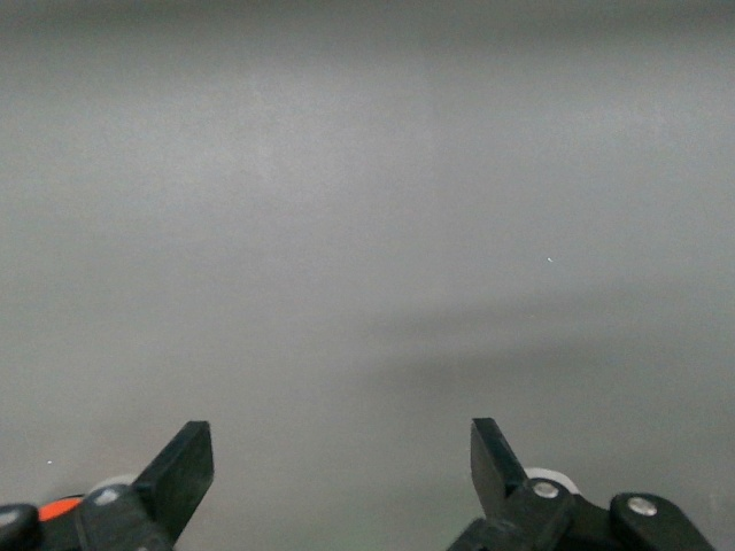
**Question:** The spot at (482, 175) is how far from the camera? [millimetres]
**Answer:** Close to 563 millimetres.

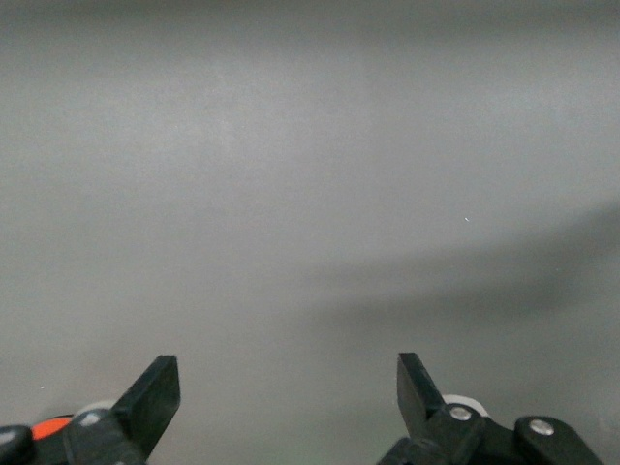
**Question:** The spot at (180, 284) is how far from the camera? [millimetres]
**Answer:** Close to 581 millimetres.

